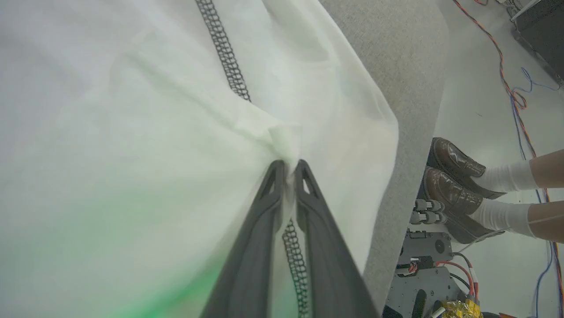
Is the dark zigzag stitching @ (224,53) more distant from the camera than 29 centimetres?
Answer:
No.
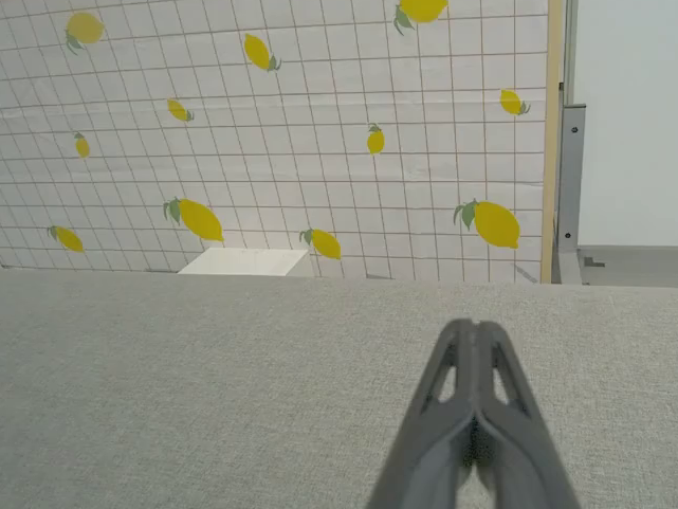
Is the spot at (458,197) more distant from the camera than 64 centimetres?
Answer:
Yes.
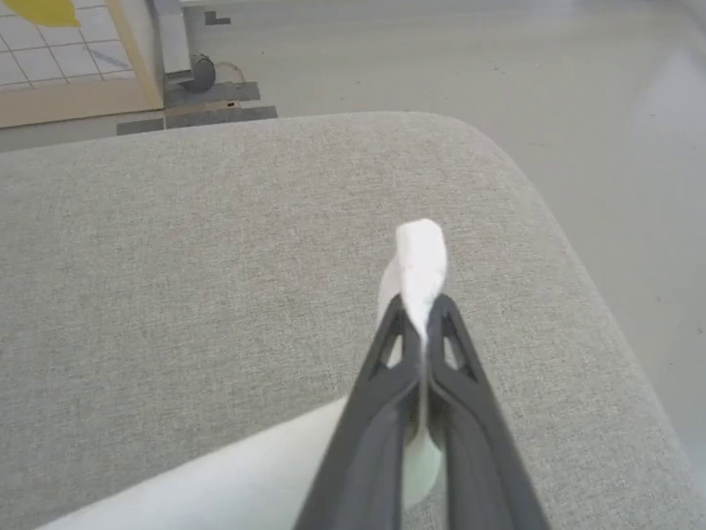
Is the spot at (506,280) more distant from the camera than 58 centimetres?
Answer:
No.
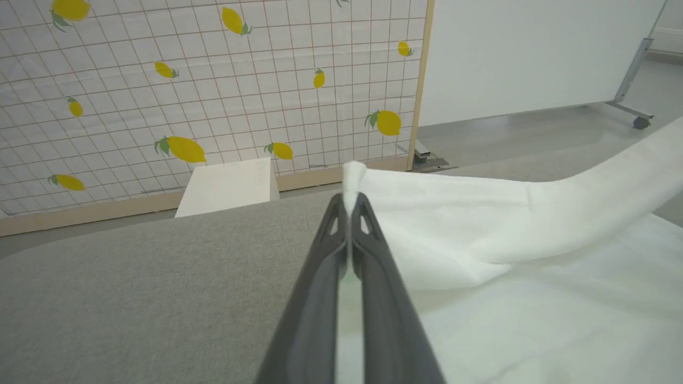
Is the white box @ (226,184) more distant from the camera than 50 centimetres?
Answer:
Yes.
